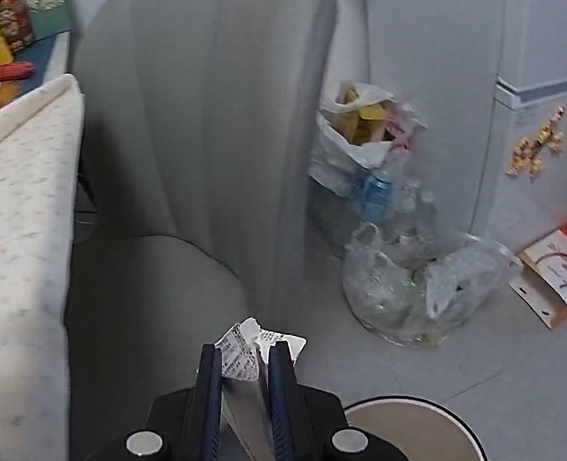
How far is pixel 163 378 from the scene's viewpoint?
22.40 inches

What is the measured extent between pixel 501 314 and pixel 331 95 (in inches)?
28.74

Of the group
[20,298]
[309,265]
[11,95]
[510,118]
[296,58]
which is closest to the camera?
[20,298]

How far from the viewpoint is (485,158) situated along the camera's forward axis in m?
0.908

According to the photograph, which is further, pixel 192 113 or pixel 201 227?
pixel 201 227

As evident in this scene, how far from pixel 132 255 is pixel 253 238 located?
11.79 inches

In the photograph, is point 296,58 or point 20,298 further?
point 296,58

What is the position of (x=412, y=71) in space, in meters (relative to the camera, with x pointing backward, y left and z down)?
(-1.044, -0.322, -0.386)

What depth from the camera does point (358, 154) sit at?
39.91 inches

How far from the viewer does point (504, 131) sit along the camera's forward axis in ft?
2.693

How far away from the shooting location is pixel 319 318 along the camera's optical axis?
1134 millimetres

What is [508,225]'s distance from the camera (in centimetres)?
100.6

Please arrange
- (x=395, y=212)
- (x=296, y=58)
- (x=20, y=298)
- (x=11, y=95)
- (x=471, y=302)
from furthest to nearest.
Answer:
(x=395, y=212) → (x=471, y=302) → (x=11, y=95) → (x=296, y=58) → (x=20, y=298)

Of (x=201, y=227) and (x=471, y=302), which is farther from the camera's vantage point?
(x=471, y=302)

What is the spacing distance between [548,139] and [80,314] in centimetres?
97.2

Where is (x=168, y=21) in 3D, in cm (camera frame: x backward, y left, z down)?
(-58.1, 15.6, -29.5)

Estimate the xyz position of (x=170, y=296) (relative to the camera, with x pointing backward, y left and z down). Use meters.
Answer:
(-0.668, 0.169, 0.099)

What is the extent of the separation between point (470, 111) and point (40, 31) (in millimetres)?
942

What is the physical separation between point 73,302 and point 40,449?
1.599 ft

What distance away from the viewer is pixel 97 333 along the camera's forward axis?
24.54 inches

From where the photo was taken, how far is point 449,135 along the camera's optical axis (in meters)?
1.005

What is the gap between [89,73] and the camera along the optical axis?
64.1 cm

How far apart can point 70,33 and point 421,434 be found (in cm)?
104.5
